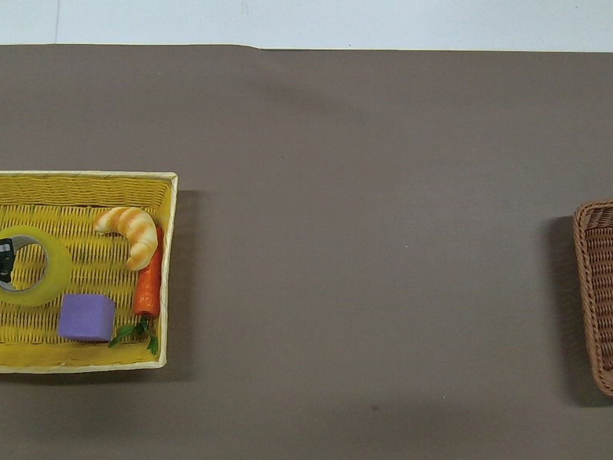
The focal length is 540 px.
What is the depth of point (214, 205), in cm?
89.2
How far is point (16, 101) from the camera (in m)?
0.916
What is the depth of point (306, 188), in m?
0.899
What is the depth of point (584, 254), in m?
0.834
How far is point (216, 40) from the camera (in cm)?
93.1
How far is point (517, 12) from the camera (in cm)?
95.1
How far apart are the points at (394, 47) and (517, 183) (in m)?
0.315
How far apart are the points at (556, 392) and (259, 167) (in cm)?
60.0
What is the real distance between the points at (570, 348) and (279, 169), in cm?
55.2
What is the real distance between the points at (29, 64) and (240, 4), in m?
0.378
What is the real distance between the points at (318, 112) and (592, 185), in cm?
47.4
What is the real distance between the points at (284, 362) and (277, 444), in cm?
12.8
